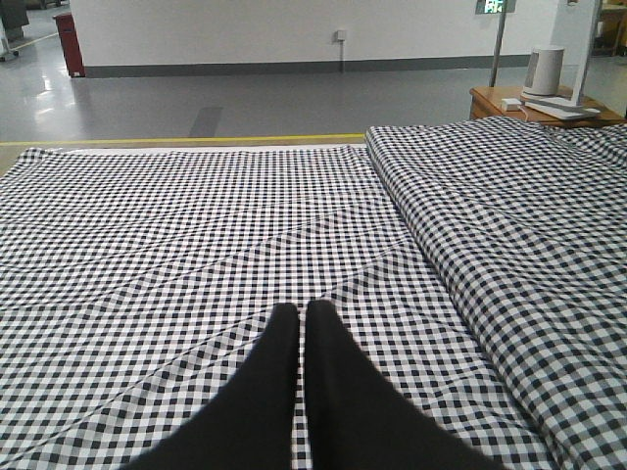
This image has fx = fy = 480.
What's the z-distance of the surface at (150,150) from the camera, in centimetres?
It's roughly 153.2 cm from the lens.
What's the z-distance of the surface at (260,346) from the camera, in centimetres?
It's roughly 9.2 cm from the lens.
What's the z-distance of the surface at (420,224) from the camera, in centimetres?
It's roughly 97.8 cm from the lens.
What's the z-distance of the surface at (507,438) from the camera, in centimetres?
It's roughly 59.3 cm from the lens.
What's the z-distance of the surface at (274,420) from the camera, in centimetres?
It's roughly 6.9 cm from the lens.
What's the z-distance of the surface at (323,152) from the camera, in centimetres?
It's roughly 147.8 cm from the lens.
